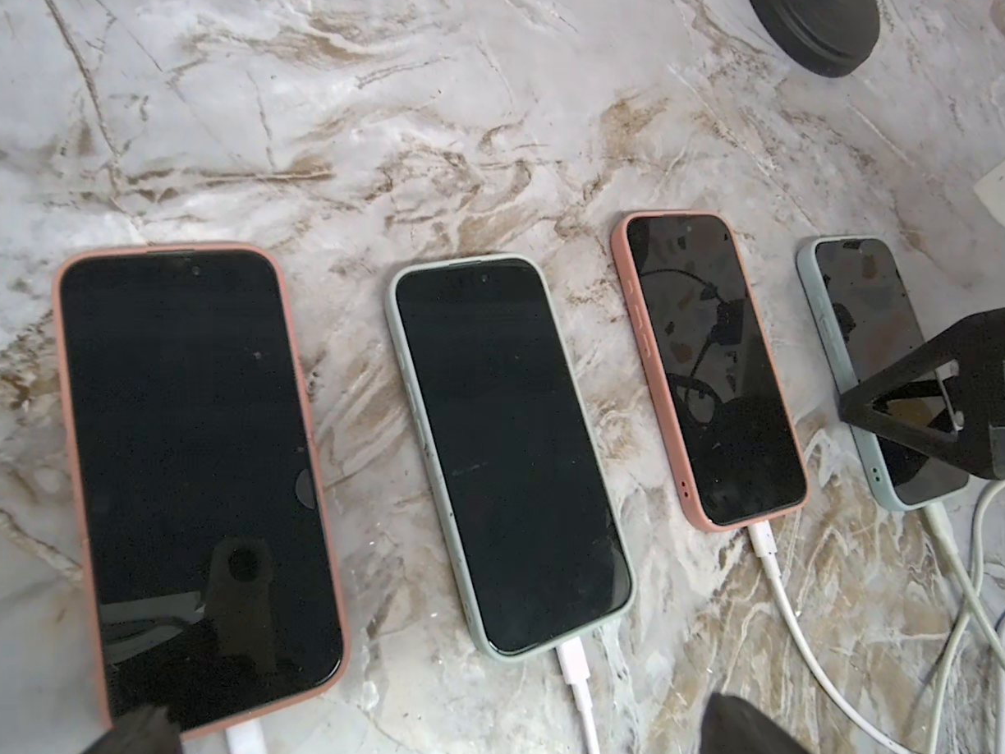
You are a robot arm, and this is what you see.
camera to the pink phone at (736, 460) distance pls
10.3 inches
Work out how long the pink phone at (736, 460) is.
5.8 inches
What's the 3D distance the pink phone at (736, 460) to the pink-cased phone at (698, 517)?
1.4 inches
